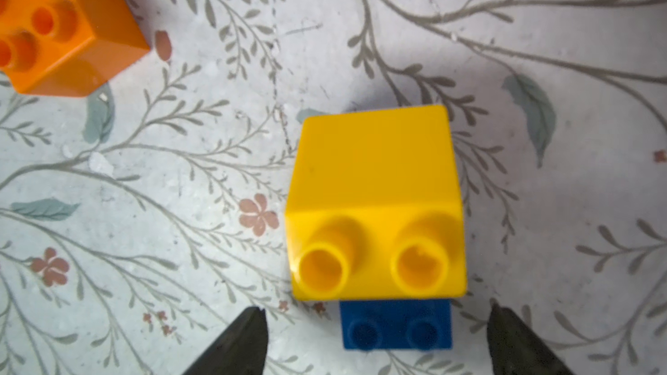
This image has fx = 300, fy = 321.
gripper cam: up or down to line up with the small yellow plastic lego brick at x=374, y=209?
up
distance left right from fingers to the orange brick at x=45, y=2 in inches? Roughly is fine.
left: 4 in
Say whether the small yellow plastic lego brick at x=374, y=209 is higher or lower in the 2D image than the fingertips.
higher
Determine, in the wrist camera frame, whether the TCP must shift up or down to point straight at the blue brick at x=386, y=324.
up
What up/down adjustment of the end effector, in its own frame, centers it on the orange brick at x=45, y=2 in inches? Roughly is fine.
up: 3 in
